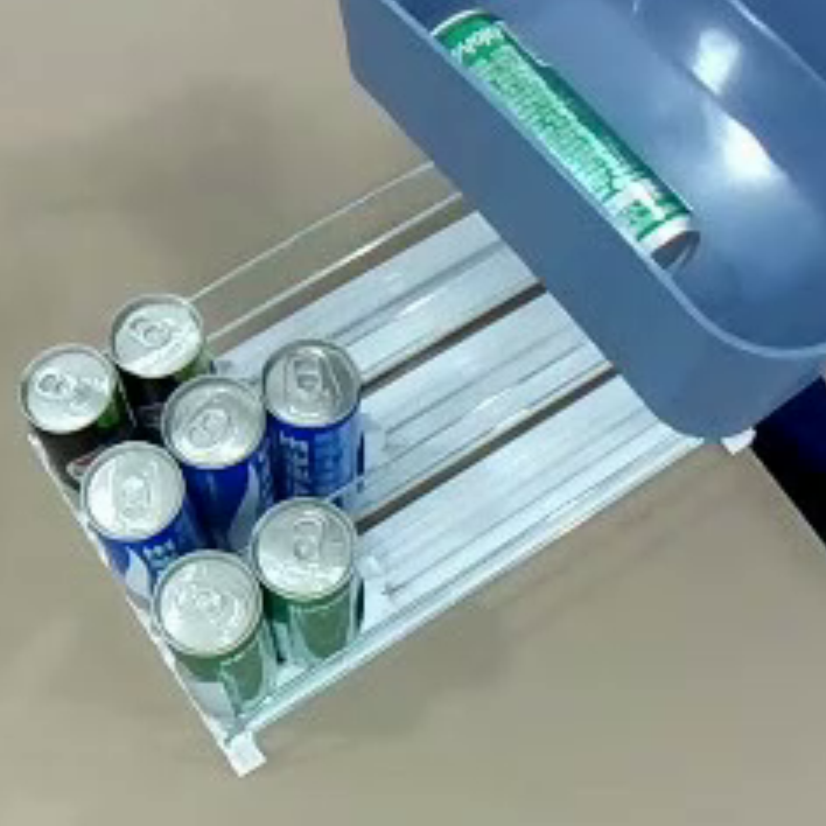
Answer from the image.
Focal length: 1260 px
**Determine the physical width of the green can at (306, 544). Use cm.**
4 centimetres

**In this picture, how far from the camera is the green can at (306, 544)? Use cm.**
60 centimetres

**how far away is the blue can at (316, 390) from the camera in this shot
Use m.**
0.63 metres

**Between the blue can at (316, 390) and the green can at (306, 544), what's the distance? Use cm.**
8 centimetres

